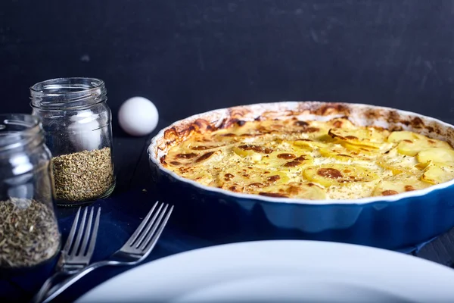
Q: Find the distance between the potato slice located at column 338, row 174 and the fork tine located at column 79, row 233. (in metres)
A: Best guess: 0.214 m.
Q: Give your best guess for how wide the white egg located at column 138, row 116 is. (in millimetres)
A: About 43 mm, judging by the image.
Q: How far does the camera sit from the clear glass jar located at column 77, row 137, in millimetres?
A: 724 mm, roughly.
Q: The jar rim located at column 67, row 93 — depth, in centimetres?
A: About 71.0 cm from the camera.
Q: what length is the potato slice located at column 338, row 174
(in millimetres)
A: Roughly 61 mm at its longest.
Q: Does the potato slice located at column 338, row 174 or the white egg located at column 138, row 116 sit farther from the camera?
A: Looks like the white egg.
